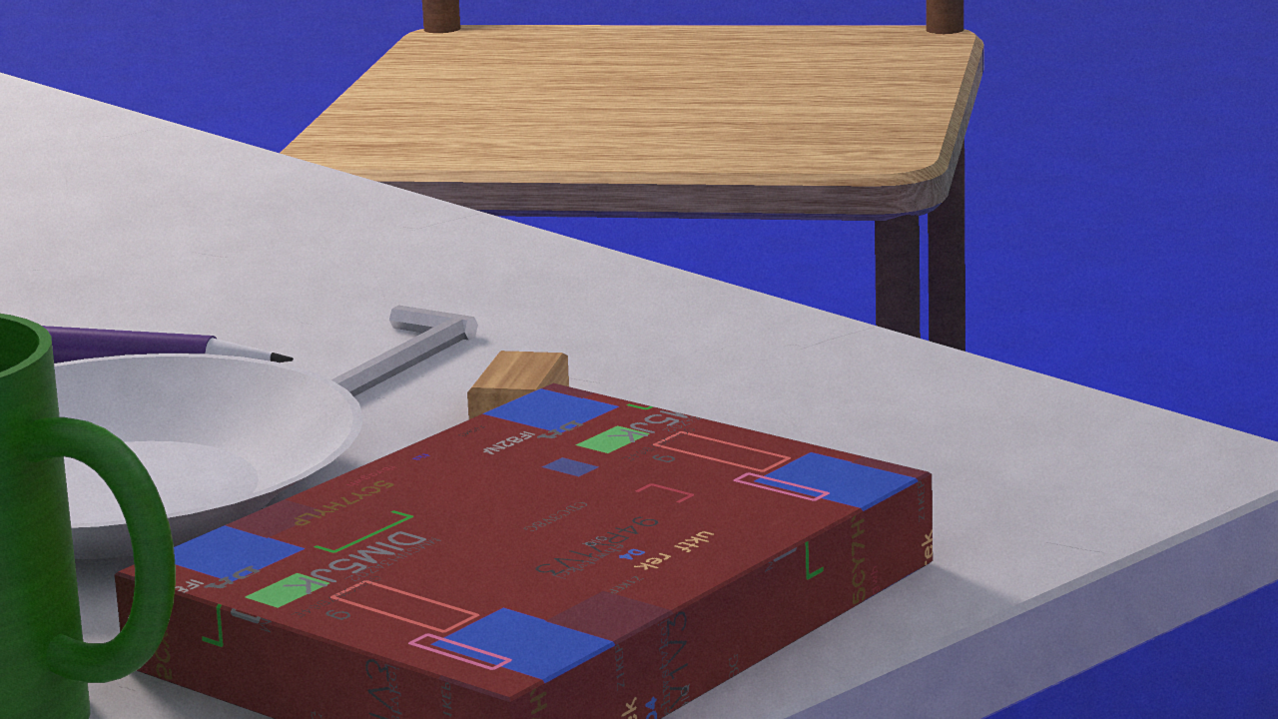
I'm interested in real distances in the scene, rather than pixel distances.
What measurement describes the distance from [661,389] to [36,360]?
0.311m

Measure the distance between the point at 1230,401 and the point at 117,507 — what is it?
6.634 ft

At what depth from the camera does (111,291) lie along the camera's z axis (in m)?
1.159

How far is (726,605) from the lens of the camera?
0.804 meters

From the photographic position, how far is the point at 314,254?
3.920ft

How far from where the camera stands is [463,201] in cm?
195.2

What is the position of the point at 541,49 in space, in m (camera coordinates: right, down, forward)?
(-0.071, -0.227, 2.261)

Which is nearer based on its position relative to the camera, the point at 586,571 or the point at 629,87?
the point at 586,571

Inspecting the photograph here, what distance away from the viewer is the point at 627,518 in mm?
847

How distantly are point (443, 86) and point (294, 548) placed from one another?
4.436ft

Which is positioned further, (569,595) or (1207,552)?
(1207,552)

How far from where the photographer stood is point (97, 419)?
3.269 ft

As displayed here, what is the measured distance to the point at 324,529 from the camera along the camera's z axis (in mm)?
847

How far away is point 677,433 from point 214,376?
0.586 feet

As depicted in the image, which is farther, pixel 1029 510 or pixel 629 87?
pixel 629 87

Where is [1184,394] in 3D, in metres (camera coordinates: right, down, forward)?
(0.505, 0.033, 2.855)

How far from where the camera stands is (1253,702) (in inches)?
87.93
